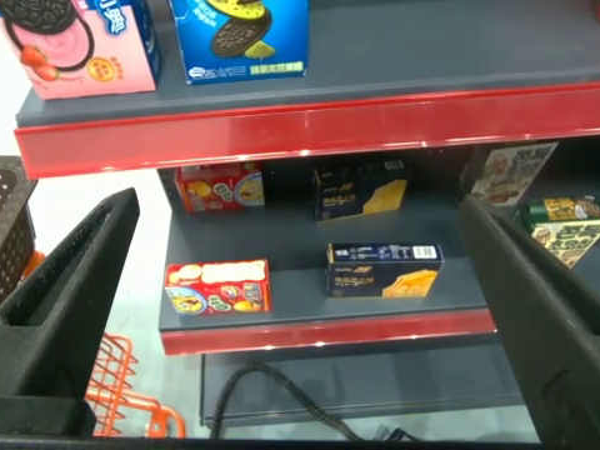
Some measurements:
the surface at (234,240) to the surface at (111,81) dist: 50 centimeters
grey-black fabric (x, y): Not in this picture
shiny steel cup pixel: Not in the image
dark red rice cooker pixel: Not in this picture
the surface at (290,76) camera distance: 33 centimeters
